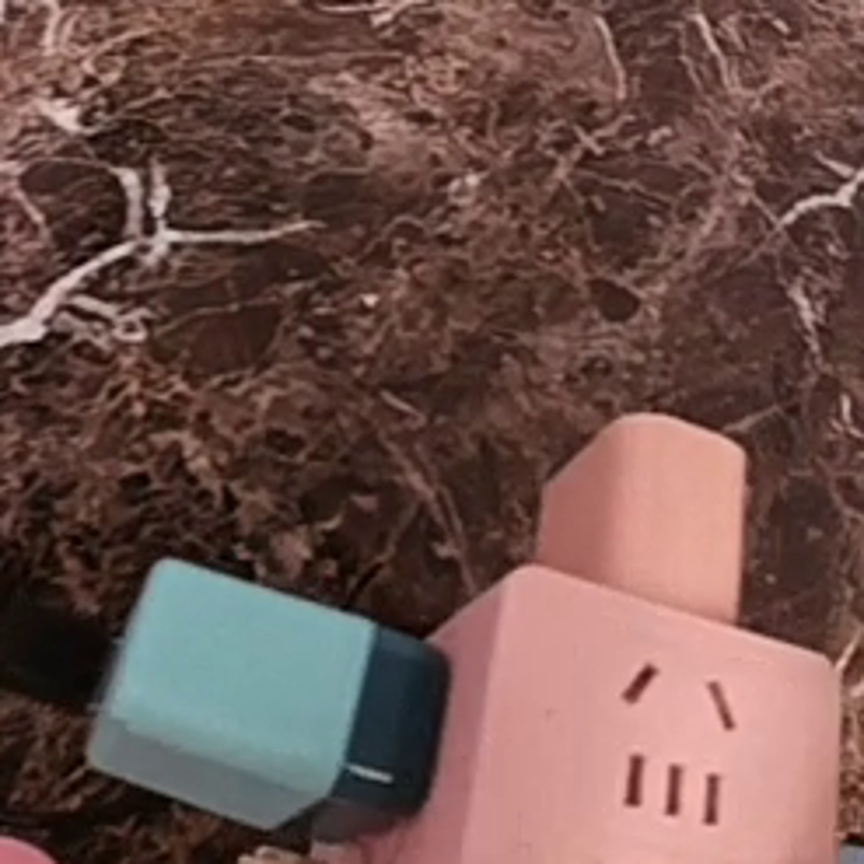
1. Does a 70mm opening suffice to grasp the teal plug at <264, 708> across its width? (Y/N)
Y
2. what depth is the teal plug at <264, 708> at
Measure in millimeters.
156
